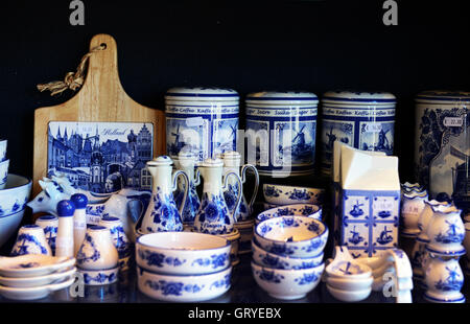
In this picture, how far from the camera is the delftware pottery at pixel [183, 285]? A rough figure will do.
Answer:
126 cm from the camera.
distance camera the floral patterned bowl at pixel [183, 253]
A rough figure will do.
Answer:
Close to 126 cm.
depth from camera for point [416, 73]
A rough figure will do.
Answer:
The depth is 159 cm.
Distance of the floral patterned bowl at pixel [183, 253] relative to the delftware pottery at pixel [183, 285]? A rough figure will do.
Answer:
About 4 cm apart.
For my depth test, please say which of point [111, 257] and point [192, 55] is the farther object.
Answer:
Point [192, 55] is farther.
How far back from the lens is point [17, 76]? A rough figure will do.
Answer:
Roughly 160 cm.
